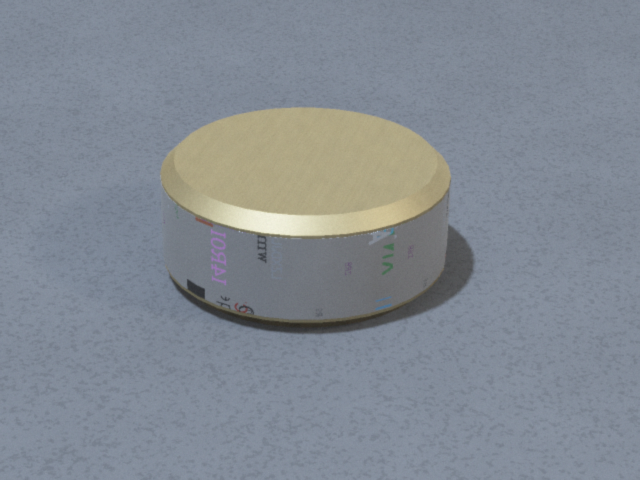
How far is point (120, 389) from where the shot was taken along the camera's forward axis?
0.36 m

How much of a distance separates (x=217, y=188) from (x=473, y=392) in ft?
0.30

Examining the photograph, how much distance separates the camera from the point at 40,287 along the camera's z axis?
0.41 meters

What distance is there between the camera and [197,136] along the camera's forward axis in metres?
0.42

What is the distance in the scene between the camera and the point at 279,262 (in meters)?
0.38

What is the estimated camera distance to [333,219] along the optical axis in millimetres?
378

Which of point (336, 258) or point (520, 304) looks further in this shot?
point (520, 304)

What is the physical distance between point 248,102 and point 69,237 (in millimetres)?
126

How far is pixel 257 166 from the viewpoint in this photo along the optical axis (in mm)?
405

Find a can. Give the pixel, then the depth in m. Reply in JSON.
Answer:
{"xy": [305, 216], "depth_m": 0.377}

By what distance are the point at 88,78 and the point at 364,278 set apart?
0.22 meters

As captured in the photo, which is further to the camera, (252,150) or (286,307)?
(252,150)

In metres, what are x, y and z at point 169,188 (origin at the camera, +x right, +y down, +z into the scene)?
(-0.043, -0.015, 0.399)

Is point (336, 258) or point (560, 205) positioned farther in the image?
point (560, 205)

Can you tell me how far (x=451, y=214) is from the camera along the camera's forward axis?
0.46m

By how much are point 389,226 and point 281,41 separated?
0.788ft

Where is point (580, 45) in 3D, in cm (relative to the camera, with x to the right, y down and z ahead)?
(11.2, -8.4, 60.7)

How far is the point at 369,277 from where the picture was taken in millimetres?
386
